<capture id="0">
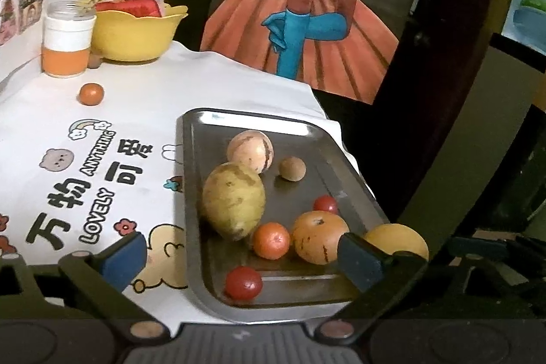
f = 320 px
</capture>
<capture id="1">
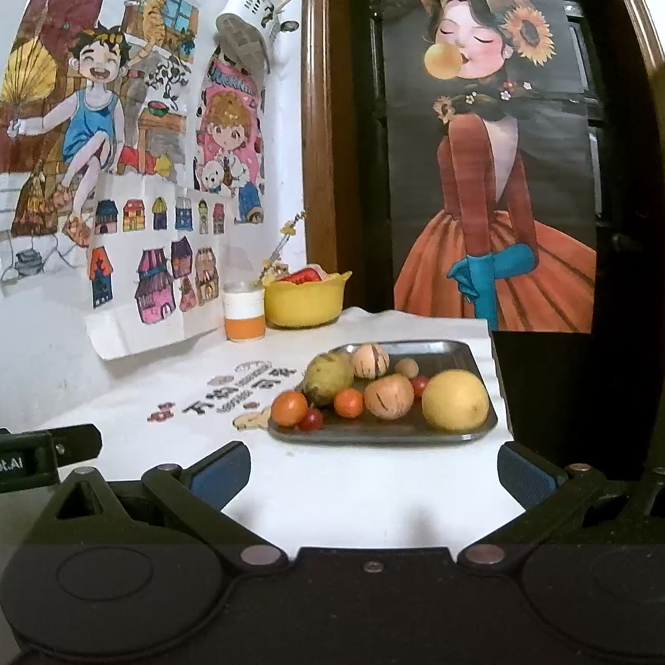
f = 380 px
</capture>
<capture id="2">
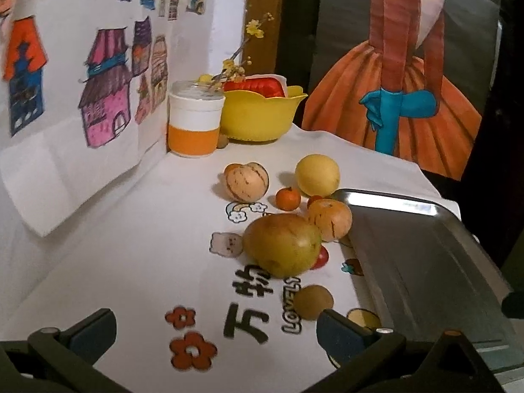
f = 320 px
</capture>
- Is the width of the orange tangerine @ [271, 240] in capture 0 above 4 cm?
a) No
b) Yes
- a)
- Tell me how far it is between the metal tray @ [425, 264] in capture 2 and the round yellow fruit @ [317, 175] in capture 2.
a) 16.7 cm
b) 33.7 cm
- a)
